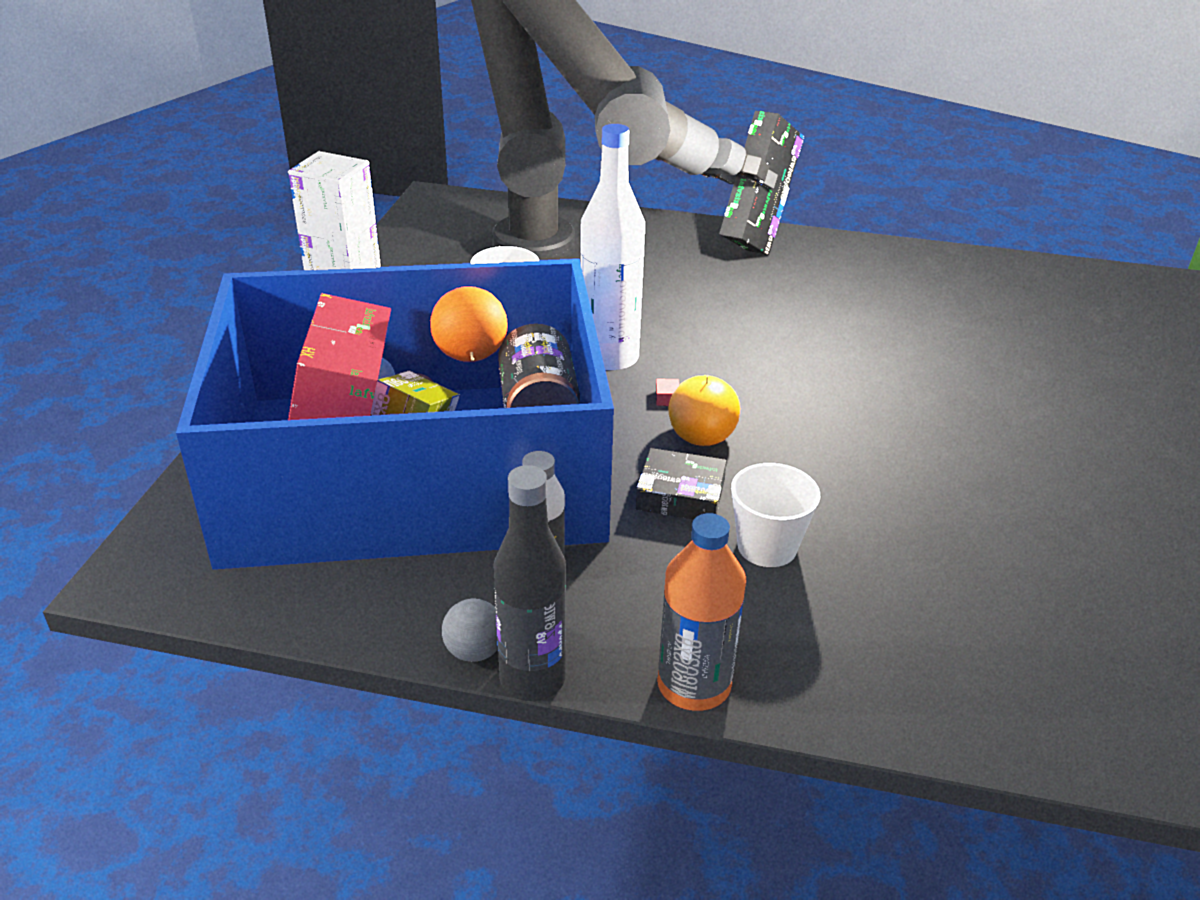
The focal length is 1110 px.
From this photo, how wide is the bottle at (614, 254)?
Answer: About 7.4 cm.
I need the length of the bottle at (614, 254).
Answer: About 30.6 cm.
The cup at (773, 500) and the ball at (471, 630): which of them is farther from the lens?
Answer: The cup.
